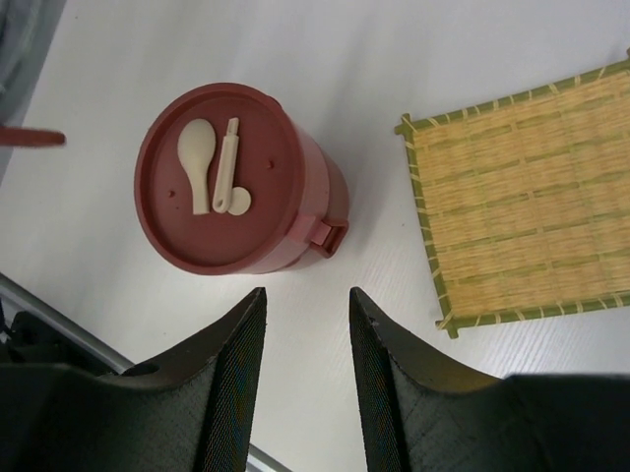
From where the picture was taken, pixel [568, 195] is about 0.355 m away.
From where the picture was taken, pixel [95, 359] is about 0.513 m away.
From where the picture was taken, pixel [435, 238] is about 0.386 m away.
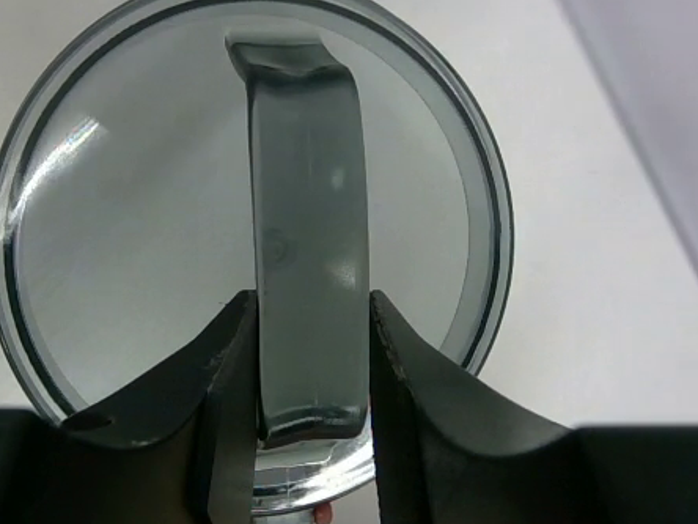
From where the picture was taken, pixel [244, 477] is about 0.106 m away.
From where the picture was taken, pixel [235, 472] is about 0.095 m away.
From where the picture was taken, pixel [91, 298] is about 0.161 m away.
